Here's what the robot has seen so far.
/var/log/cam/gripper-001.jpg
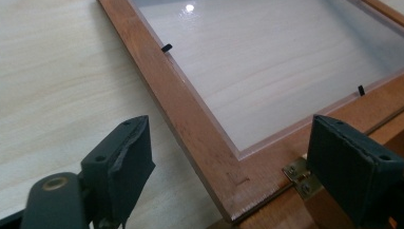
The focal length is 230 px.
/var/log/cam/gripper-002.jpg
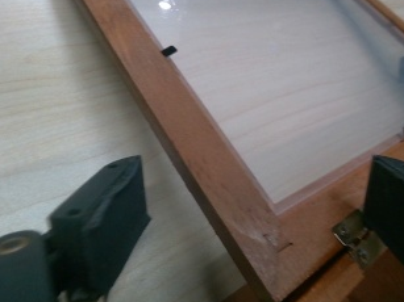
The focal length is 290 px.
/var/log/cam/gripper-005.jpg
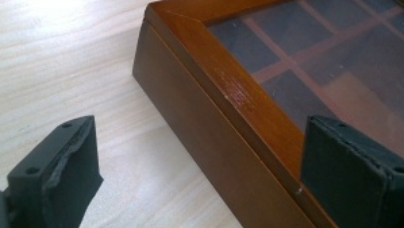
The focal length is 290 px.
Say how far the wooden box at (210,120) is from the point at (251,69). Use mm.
42mm
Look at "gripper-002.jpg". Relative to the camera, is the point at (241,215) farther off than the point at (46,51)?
No
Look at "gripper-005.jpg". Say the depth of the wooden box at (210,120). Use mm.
165mm
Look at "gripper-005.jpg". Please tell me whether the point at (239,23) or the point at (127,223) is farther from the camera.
The point at (239,23)
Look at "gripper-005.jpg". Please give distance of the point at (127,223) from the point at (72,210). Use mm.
89mm
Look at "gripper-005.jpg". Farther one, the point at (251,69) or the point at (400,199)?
The point at (251,69)
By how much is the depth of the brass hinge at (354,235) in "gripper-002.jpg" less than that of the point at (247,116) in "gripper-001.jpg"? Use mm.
85mm
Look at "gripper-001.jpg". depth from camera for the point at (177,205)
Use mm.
130mm
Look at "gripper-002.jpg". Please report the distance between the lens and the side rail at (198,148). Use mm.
88mm
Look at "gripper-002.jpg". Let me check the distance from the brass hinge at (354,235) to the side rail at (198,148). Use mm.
55mm
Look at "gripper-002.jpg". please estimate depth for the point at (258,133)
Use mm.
161mm
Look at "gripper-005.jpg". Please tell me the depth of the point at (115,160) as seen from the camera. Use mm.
170mm
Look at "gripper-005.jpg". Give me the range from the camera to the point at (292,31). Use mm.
216mm
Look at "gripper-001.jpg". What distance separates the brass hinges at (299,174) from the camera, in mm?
86mm
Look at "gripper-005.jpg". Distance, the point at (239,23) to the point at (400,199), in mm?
154mm
